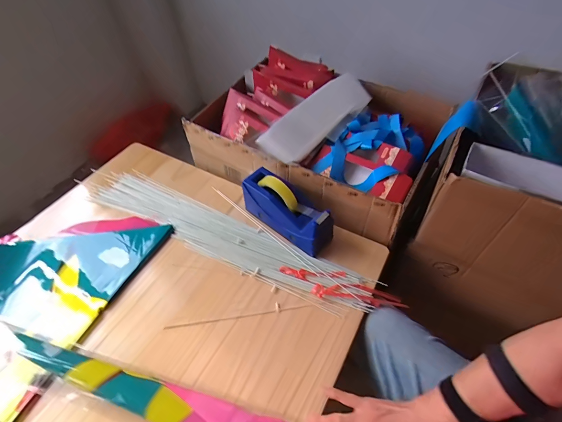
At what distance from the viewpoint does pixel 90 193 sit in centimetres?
77.2

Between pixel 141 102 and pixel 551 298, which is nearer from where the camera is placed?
pixel 551 298

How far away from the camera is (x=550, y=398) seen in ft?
1.046

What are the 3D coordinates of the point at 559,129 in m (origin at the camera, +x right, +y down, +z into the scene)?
(0.548, -0.160, 0.591)

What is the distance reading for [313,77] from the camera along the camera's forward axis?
0.833 meters

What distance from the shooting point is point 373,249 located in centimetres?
64.2

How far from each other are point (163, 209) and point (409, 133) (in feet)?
2.038

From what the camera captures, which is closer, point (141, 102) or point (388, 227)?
point (388, 227)

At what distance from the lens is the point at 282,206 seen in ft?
1.968

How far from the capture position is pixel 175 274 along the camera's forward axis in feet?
2.010

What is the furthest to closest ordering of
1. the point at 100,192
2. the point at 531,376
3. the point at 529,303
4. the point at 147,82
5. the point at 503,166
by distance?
the point at 147,82
the point at 100,192
the point at 529,303
the point at 503,166
the point at 531,376

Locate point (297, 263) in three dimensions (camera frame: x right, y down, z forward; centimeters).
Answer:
(3.3, 10.6, 60.3)

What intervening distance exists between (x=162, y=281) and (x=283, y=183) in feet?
1.024

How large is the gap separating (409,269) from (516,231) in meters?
0.432

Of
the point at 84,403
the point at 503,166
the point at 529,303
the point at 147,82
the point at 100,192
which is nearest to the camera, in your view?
the point at 84,403

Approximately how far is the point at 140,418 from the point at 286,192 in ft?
1.443

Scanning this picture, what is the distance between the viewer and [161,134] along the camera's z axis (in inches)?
69.54

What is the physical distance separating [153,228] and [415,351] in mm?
566

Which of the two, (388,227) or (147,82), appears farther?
(147,82)

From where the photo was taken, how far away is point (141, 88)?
1605 mm

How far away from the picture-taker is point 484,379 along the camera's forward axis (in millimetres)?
360

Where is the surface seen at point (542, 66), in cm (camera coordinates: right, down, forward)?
(55.2, -30.5, 63.4)

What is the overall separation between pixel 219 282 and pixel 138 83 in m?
1.413
